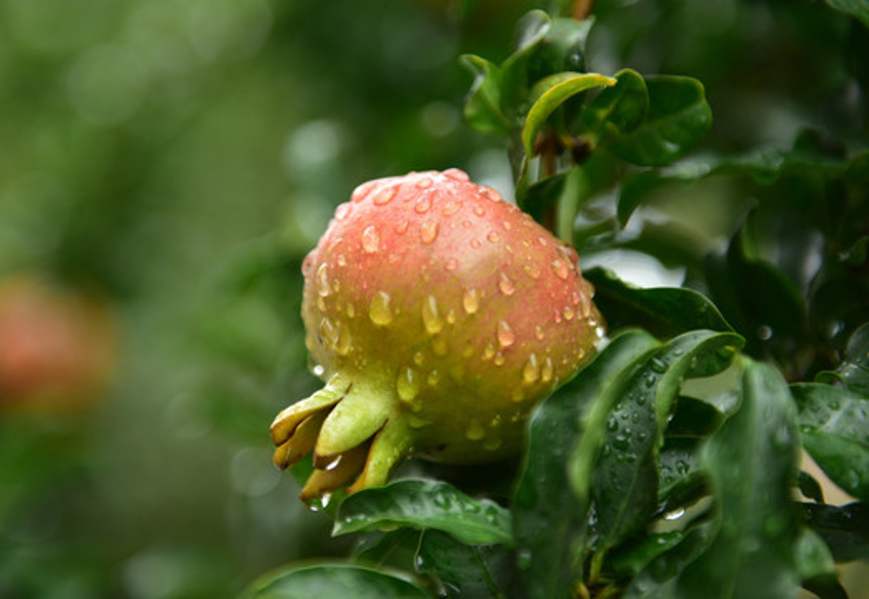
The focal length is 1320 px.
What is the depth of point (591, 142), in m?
0.319
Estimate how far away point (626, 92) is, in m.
0.306
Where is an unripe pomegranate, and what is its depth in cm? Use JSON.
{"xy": [432, 330], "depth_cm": 27.4}
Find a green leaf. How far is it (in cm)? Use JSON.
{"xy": [643, 435], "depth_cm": 26.7}
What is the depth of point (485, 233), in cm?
28.0
